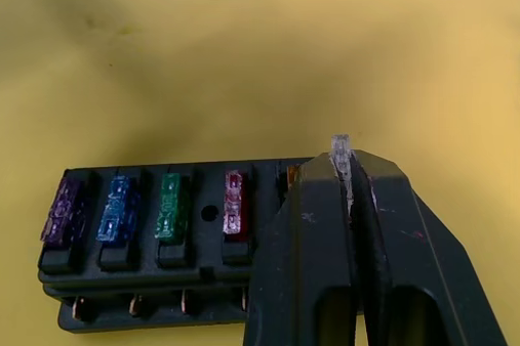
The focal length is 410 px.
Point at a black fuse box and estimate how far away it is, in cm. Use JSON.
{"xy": [146, 283], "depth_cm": 11.2}
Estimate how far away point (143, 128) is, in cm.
16.5
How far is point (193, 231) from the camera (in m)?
0.117
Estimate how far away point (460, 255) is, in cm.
6.5
